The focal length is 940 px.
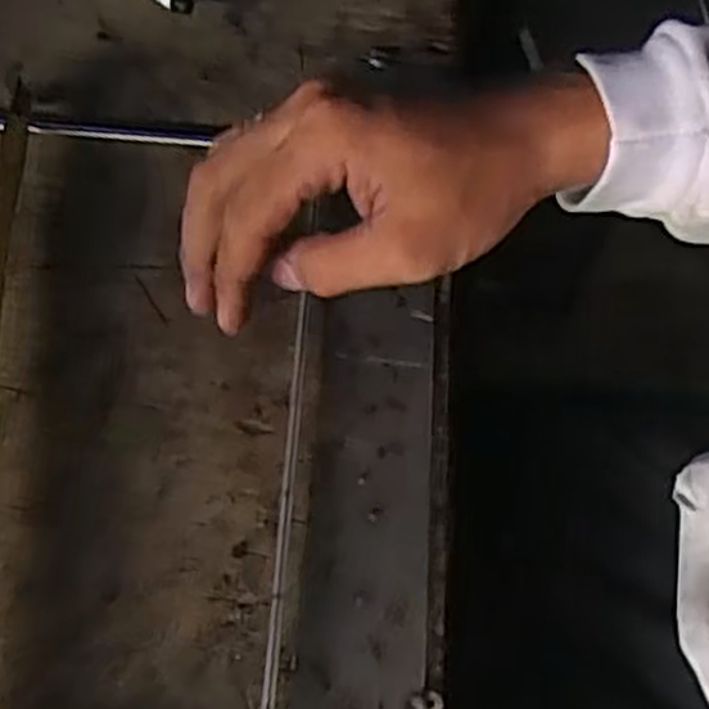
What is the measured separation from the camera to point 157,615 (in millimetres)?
331

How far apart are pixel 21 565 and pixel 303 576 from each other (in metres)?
0.101

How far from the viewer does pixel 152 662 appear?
32.3 centimetres

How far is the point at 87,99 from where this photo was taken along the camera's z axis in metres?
0.450

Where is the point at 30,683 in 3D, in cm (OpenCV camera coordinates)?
(-10.9, 11.1, 31.6)

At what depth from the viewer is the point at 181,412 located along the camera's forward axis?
1.211 feet

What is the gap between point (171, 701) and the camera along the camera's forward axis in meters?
0.317

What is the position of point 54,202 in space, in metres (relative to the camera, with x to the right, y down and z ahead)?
(-0.134, -0.068, 0.414)

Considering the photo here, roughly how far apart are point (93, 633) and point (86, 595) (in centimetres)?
1.4

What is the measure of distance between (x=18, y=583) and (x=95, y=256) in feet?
0.467

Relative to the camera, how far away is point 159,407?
0.370 meters

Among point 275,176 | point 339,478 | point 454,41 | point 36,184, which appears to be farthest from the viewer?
point 454,41

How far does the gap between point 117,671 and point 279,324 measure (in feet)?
0.481

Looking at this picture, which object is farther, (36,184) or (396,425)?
(36,184)

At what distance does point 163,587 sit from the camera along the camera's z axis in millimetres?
336

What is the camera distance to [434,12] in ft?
1.633

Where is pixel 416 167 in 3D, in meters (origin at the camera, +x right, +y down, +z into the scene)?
(0.021, -0.062, 0.313)

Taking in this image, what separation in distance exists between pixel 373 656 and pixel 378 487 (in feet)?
0.205

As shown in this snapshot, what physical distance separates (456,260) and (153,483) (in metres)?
0.140

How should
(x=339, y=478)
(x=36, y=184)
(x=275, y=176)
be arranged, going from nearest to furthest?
1. (x=275, y=176)
2. (x=339, y=478)
3. (x=36, y=184)

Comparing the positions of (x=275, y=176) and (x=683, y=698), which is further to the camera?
(x=683, y=698)

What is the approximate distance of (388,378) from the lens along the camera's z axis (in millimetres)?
384

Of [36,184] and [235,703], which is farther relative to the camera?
[36,184]
